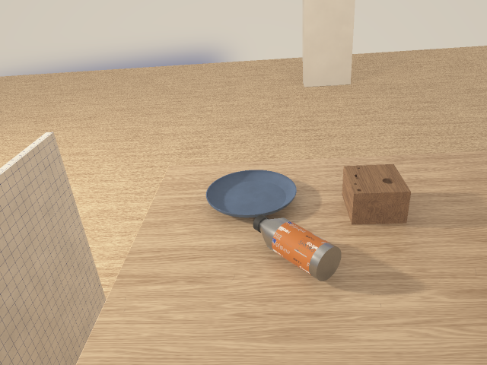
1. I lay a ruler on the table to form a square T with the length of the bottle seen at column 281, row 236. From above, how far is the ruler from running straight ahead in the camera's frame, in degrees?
50
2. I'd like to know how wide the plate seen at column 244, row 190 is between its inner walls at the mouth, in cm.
19
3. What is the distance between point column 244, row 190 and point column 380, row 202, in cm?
30
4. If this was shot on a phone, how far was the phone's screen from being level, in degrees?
62
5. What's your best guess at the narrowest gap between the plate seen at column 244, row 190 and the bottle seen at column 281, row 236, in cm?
3
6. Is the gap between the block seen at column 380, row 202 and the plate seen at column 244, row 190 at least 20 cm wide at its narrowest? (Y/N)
N
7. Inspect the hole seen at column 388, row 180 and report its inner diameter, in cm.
2
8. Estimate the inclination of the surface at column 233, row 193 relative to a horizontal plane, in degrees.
0
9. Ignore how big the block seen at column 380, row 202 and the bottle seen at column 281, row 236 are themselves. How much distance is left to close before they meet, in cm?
12
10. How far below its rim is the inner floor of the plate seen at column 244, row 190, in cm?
2
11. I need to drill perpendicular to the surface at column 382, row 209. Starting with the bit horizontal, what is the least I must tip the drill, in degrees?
0
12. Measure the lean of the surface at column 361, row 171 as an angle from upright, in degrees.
89
